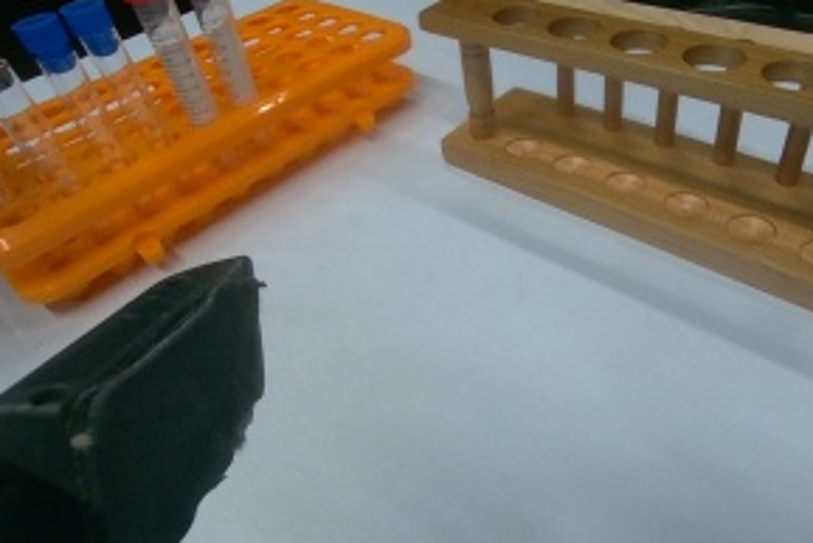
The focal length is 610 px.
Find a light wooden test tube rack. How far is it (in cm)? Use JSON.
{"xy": [800, 232], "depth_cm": 25.2}
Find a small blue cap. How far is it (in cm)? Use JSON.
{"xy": [40, 32], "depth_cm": 23.7}
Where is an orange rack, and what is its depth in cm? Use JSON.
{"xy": [63, 243], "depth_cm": 27.8}
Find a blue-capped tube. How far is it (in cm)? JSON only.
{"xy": [85, 15], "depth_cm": 24.5}
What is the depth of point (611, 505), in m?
0.192
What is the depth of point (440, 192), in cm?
32.3
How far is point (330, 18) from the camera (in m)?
0.397
